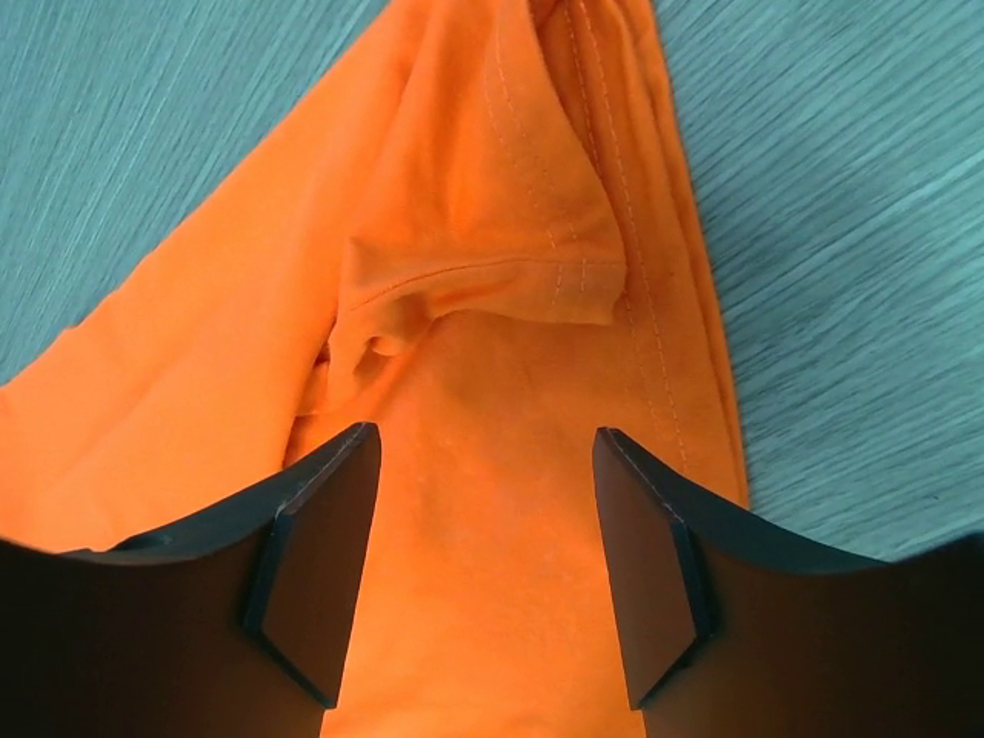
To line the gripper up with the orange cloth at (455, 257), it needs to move 0.007 m left.
